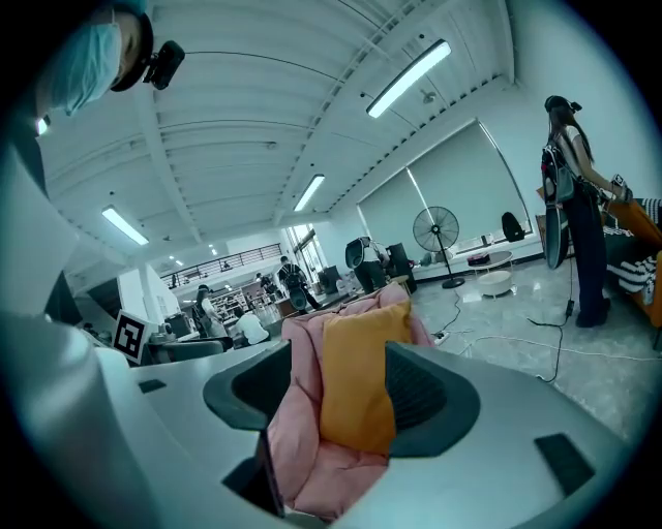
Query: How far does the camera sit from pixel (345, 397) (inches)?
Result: Approx. 17.3 inches
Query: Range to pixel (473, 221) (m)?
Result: Approx. 2.302 metres
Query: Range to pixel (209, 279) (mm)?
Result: Approx. 5389 millimetres
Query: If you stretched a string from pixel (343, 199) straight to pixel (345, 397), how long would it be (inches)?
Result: Approx. 184.3 inches
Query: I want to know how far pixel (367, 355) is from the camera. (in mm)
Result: Approx. 476 millimetres
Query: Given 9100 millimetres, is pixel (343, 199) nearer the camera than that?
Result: Yes
